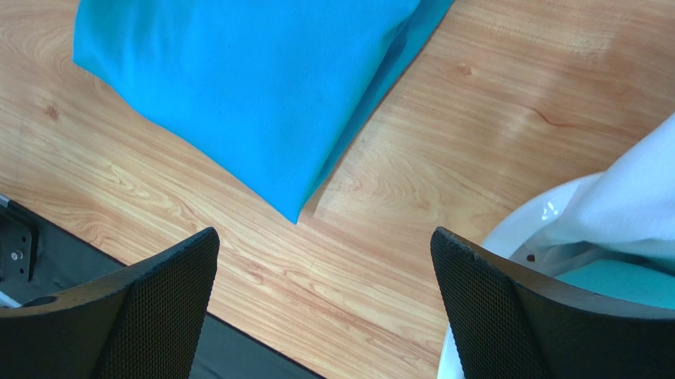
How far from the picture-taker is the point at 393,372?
27.8cm

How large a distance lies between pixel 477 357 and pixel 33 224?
0.46 meters

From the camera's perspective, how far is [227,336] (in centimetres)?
32.0

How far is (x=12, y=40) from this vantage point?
1.091 feet

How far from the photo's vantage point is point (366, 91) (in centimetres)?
24.0

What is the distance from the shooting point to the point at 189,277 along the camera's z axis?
0.11m

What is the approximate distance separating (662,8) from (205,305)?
0.867 feet

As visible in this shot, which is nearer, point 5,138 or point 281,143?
point 281,143

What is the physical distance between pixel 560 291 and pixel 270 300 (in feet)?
0.83

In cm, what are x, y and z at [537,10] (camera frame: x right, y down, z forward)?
(11.5, -10.3, 20.5)

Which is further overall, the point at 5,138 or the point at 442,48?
the point at 5,138

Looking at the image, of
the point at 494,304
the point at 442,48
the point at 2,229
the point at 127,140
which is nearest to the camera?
the point at 494,304

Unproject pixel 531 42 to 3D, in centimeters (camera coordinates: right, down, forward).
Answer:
(11.3, -8.6, 20.9)

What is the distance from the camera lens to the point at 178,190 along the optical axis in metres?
0.31

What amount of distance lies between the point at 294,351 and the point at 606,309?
280 millimetres

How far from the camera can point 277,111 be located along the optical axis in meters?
0.25

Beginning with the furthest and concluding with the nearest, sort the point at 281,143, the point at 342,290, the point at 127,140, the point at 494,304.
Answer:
1. the point at 127,140
2. the point at 342,290
3. the point at 281,143
4. the point at 494,304

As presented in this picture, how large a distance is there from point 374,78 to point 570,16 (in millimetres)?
114

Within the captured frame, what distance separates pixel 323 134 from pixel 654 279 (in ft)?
0.60

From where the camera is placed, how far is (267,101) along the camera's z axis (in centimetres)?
24.7

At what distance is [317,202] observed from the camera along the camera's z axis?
269 millimetres

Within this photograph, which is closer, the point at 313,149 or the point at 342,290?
the point at 313,149

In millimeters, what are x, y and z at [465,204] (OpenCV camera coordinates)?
(85, 10, 237)
